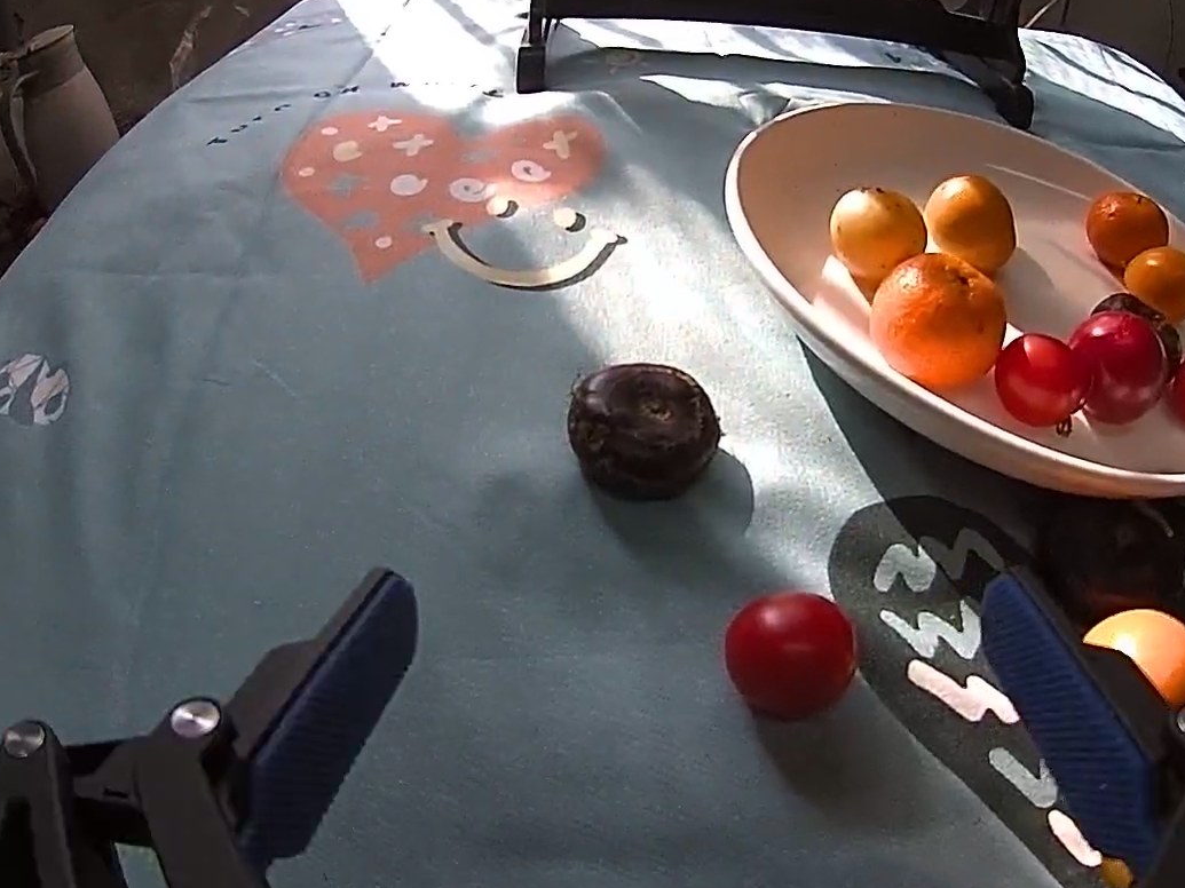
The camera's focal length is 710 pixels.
I'm about to grab the dark fruit at (x=641, y=423). How wide is it?
A) 6.2 centimetres
B) 4.3 centimetres
C) 9.0 centimetres
B
Which is the more faraway one, the red fruit at (x=788, y=650) or the blue patterned cloth?
A) the blue patterned cloth
B) the red fruit
A
The red fruit at (x=788, y=650) from the blue patterned cloth at (x=292, y=351), distance?
A) 6.0 centimetres
B) 10.6 centimetres
C) 18.5 centimetres
D) 3.4 centimetres
C
distance camera the dark fruit at (x=641, y=423)
A) 19.4 centimetres
B) 38.0 centimetres
C) 74.4 centimetres
D) 9.9 centimetres
A
